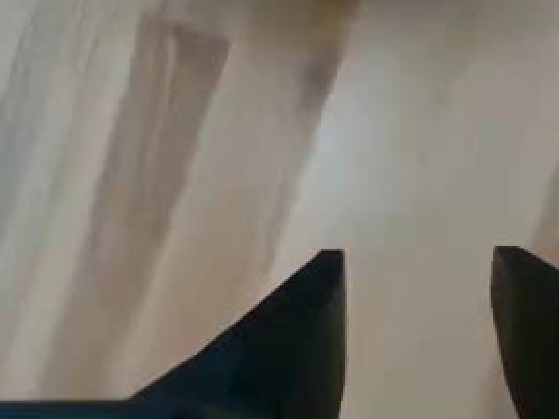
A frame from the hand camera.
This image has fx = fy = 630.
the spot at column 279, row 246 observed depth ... 23.8 cm.
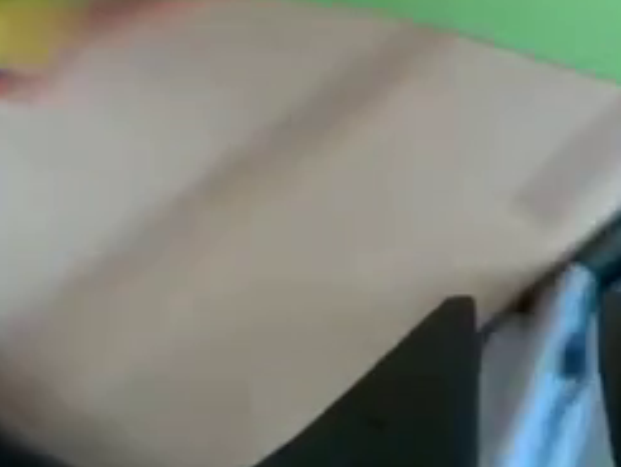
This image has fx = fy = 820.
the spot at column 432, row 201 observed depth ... 17.6 cm.
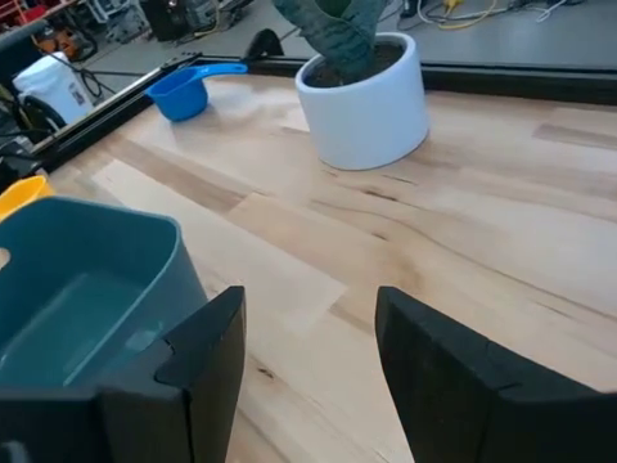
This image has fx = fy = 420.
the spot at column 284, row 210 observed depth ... 35.1 cm.
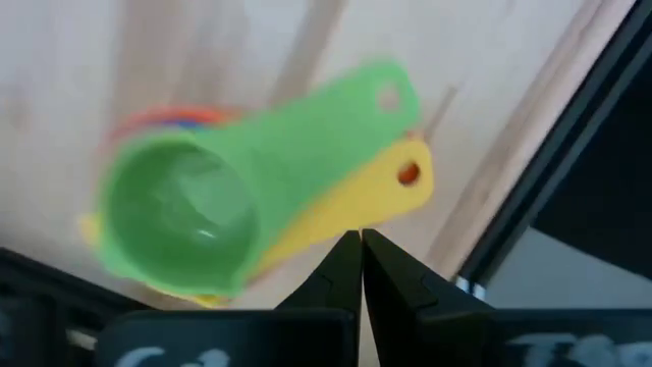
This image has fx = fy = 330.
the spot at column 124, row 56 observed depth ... 16.6 cm.
